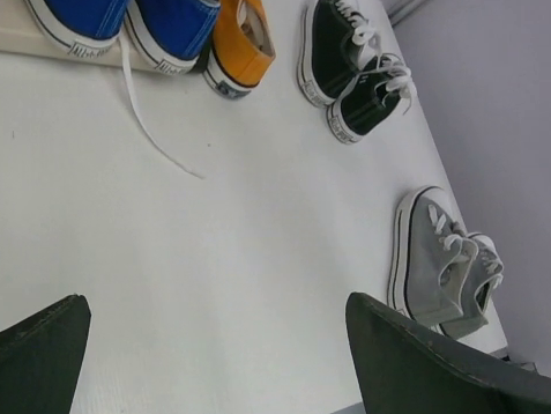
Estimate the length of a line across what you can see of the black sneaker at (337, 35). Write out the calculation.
Actual size ≈ 12.9 cm
Endpoints: (297, 76), (360, 13)
Size in the image = √((360 - 297)² + (76 - 13)²) = 89 px
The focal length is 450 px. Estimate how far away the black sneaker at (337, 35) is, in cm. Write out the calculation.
Depth = focal length × actual size / size in the image = 450 × 12.9 / 89 = 65.2 cm
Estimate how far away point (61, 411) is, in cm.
12.5
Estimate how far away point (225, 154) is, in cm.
48.6
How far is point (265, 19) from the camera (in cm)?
50.4
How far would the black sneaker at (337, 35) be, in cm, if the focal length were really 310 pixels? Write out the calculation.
Depth = focal length × actual size / size in the image = 310 × 12.9 / 89 = 44.9 cm
